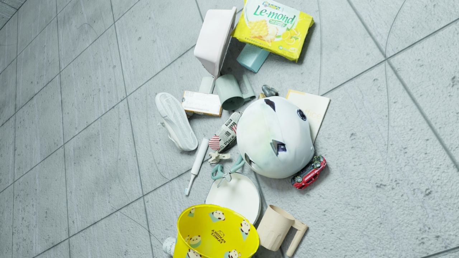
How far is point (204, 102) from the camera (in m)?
1.21
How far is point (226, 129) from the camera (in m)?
1.08
